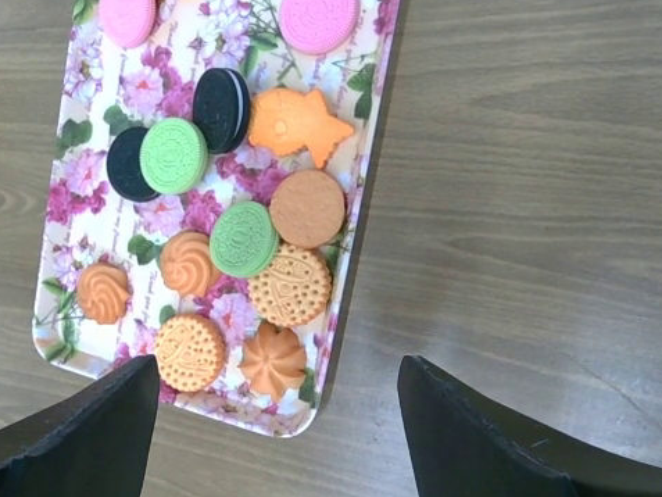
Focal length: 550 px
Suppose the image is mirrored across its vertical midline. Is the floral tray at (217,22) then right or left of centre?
right
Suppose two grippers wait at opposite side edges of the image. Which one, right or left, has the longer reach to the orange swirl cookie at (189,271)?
right
